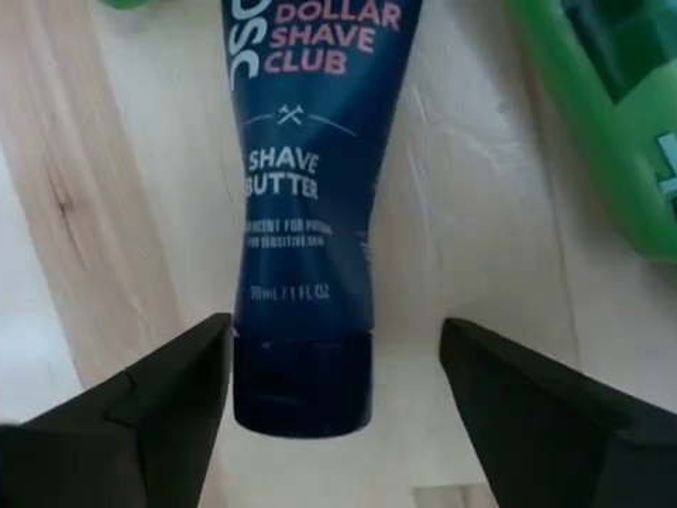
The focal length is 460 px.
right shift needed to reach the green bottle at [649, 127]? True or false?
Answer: true
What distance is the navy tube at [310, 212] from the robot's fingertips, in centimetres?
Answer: 4.0 centimetres
